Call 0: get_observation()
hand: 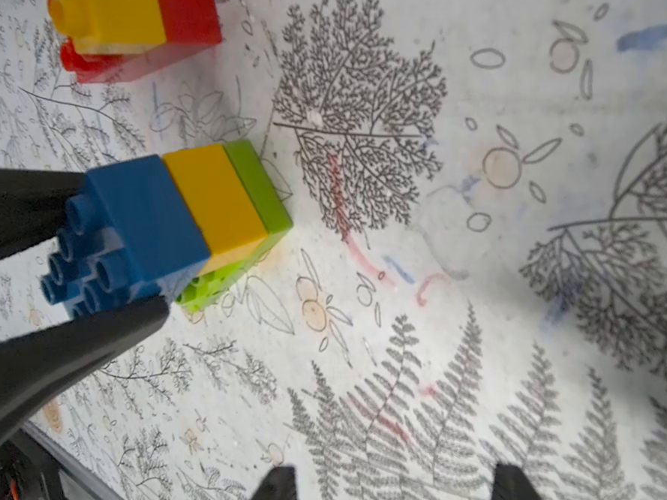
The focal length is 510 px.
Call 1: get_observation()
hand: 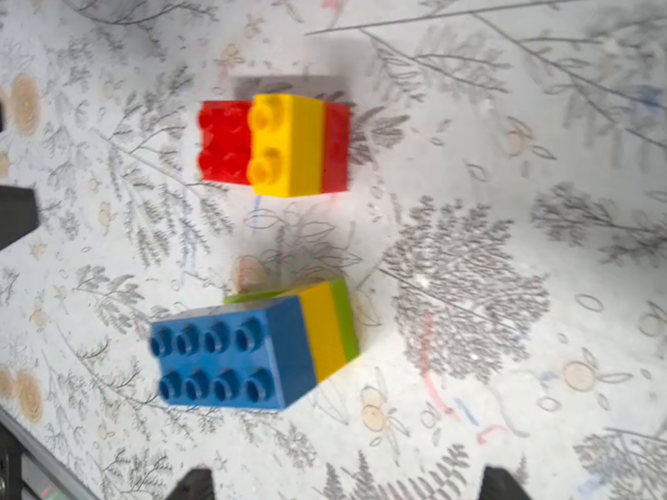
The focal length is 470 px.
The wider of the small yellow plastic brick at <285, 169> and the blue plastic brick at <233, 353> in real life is the blue plastic brick.
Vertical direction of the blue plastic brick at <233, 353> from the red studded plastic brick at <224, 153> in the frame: down
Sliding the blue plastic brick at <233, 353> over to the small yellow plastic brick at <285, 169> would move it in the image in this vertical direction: up.
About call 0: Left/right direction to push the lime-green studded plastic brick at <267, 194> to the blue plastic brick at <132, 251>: left.
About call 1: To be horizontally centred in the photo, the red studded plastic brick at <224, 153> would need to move right.
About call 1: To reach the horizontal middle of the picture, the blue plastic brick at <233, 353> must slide right.
